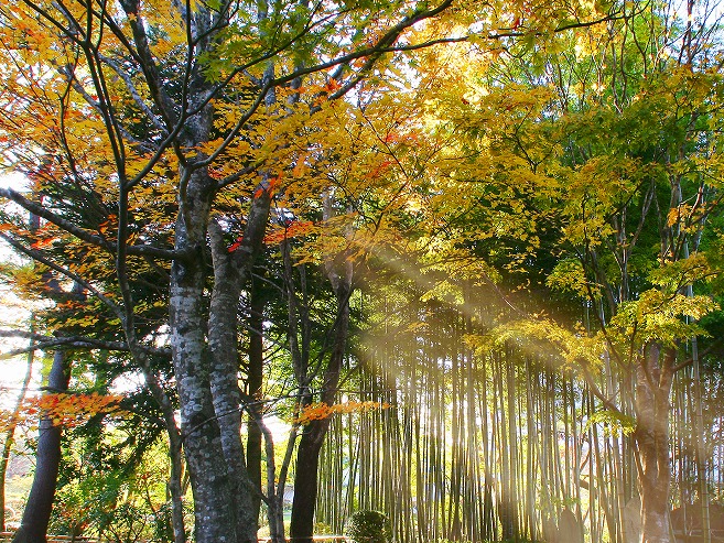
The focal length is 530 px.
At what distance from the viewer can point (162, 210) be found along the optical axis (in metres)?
5.84

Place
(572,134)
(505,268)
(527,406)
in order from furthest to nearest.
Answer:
1. (527,406)
2. (505,268)
3. (572,134)

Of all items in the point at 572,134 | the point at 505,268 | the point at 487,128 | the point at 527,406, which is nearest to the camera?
the point at 487,128

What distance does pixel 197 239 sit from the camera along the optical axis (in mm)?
3577

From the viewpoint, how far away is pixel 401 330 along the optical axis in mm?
9796

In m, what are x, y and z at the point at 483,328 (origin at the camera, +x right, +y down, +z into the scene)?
(2.69, 1.27, 11.12)

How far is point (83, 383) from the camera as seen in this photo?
11913mm

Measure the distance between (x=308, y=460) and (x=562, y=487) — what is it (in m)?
9.19

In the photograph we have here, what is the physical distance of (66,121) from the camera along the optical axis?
10.9 feet

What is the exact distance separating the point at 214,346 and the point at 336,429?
8.14 m

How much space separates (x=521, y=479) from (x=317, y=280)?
8009 mm

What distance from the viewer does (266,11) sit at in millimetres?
2723

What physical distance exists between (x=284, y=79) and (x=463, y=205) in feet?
11.1

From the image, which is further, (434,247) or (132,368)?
(132,368)

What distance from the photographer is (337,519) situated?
12568mm

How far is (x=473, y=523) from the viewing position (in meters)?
12.0

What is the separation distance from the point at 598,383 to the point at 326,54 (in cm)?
825

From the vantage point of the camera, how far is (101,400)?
4259mm

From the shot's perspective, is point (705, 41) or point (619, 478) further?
point (619, 478)

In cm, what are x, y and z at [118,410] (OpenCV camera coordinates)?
(-370, 222, 868)

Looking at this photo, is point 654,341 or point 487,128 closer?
point 487,128

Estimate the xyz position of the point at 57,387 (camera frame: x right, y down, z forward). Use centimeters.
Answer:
(-573, 231, 1090)

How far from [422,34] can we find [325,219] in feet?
8.77
